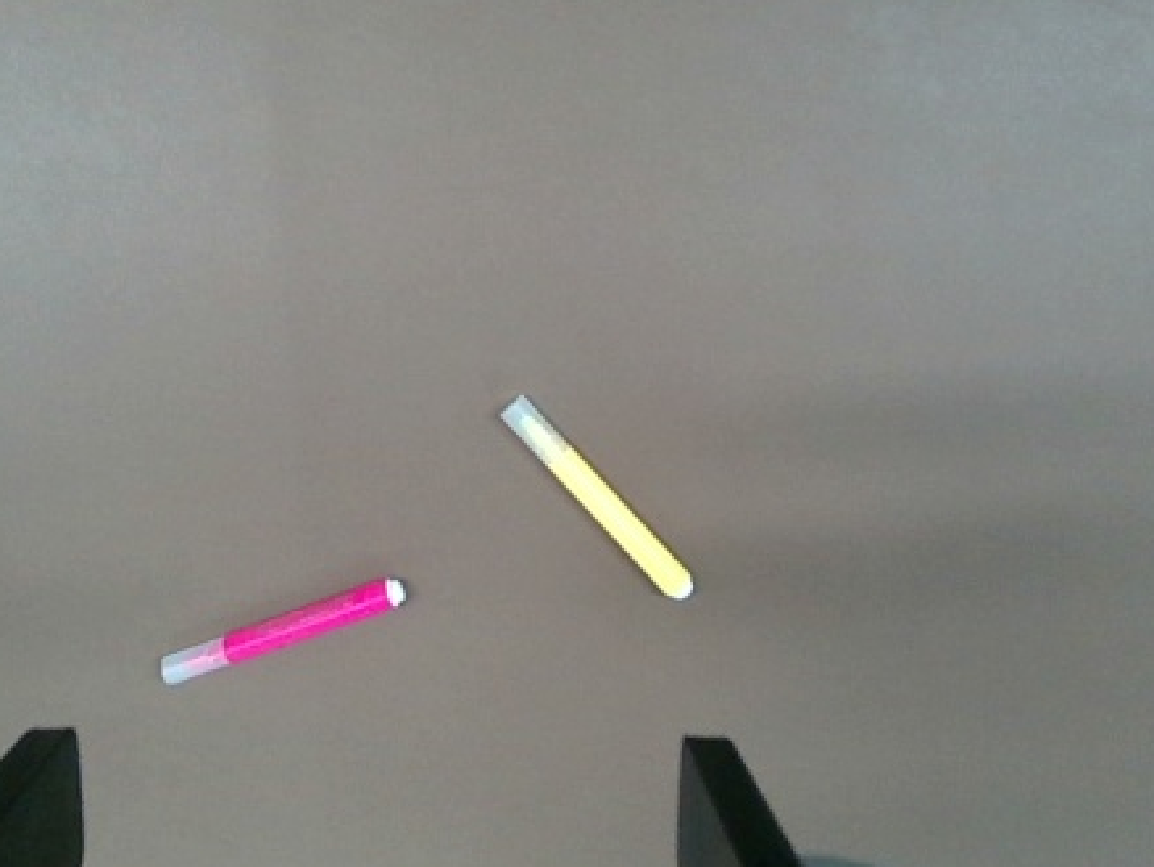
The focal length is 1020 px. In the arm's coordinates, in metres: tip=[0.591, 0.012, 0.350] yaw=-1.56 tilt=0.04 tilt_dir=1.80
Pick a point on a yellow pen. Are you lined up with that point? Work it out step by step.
Yellow pen: at (522, 417)
Where the gripper would land: (453, 420)
Offset right in the image ≈ 0.034 m
Offset up in the image ≈ 0.003 m
Image right, in the arm's axes = (cos(yaw), sin(yaw)) = (cos(-1.56), sin(-1.56)) = (0.011, -1.000)
Image up, in the arm's axes = (-sin(yaw), cos(yaw)) = (1.000, 0.011)
Move = offset right × image right + offset up × image up = 0.034 × (0.011, -1.000) + 0.003 × (1.000, 0.011) = (0.003, -0.034) m
Goal = tip + move = (0.591, 0.012) + (0.003, -0.034) = (0.594, -0.022) m
Distance to move = √(0.003² + (-0.034)²) = 0.034 m
Lined up (within 0.02 m)? 0.034 ≥ 0.02, so no
